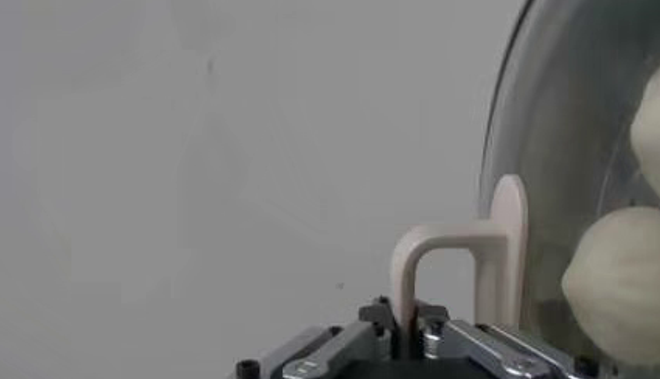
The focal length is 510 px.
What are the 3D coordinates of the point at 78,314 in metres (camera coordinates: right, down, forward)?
(-0.266, 0.133, 0.563)

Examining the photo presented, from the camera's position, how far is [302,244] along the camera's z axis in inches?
21.45

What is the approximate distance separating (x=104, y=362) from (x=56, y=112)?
268 millimetres

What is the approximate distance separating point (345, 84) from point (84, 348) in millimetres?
395

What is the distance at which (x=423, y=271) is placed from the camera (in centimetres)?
54.2

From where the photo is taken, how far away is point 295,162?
53.6 centimetres

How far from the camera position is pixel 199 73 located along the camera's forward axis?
0.532 metres

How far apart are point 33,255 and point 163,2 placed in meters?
0.295

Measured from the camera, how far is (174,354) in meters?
0.564

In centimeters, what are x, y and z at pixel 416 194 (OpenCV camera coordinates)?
(9.2, 0.6, 53.2)

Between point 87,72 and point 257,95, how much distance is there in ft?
0.563

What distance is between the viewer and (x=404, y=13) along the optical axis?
0.513 meters

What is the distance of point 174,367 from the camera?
0.566 metres

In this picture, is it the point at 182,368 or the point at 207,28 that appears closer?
the point at 207,28

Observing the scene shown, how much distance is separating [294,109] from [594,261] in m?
0.355

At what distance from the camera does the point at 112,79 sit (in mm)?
536

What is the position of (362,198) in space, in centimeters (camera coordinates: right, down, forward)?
(3.5, 0.9, 53.6)

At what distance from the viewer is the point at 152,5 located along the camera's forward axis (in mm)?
527

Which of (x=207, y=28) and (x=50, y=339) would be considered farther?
(x=50, y=339)

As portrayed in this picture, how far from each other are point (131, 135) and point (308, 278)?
0.769ft
